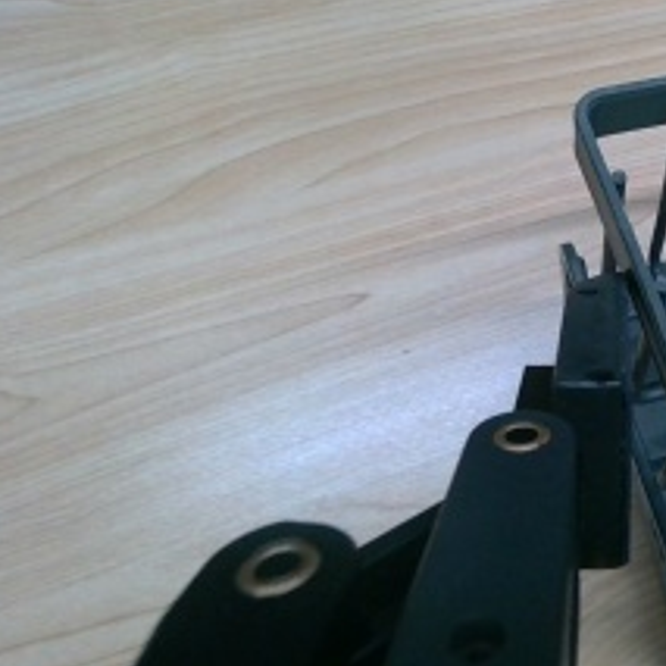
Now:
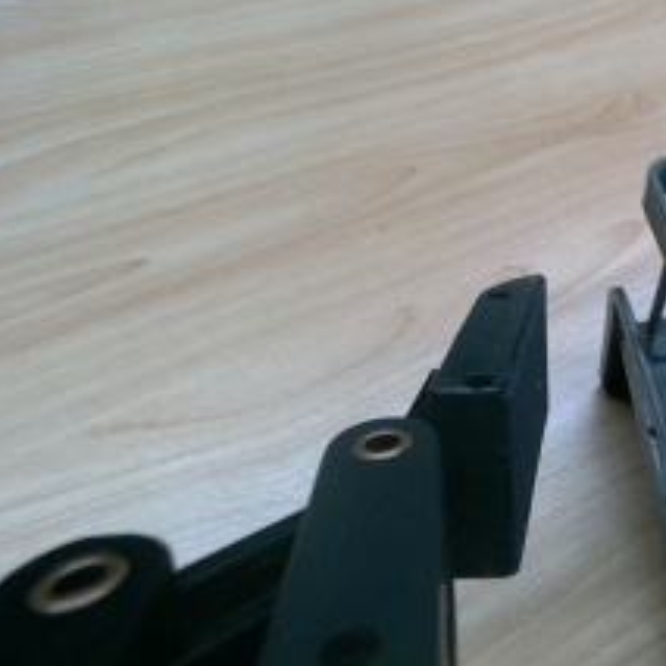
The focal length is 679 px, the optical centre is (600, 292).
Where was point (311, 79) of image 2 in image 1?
[539, 78]
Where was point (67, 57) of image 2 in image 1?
[281, 34]
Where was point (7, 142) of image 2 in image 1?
[225, 134]
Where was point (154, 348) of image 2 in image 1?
[382, 407]
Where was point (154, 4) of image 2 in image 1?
out of view
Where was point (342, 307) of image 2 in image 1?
hidden
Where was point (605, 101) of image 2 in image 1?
out of view
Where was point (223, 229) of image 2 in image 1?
[450, 264]
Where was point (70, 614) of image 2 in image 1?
on the gripper
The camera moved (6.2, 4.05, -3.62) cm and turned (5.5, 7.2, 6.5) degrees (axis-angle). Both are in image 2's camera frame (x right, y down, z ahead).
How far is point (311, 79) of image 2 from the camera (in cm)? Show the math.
In image 1: (539, 78)
Lens distortion: small
Without the rotation = (539, 78) rotated by (-5.5, -7.2, -6.5) degrees = (434, 157)
Shift in x = 434 − 311 = 123 px
Pixels from centre = 434 − 600 = -166 px
Depth = (focal length × move right − pixels from centre × move ahead) / shift = (679 × 6.2 − (-166) × (-3.62)) / 123 = (4209.8 − 600.92) / 123 = 3608.88 / 123 = 29.3 cm
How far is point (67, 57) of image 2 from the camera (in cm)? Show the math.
In image 1: (281, 34)
Lens distortion: too large to triangulate
Depth ≈ 28.1 cm
